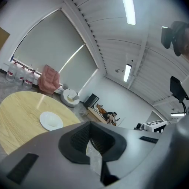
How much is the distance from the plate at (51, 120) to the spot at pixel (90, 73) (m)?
About 3.196 metres.
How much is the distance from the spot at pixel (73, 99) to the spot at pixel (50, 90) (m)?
About 1.191 metres.
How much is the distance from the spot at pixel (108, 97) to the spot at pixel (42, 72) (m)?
About 3.489 metres.
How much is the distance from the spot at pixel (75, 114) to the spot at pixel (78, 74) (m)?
About 1.878 metres.
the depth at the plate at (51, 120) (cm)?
About 25.7 centimetres.
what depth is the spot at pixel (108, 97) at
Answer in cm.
About 351.1 centimetres.
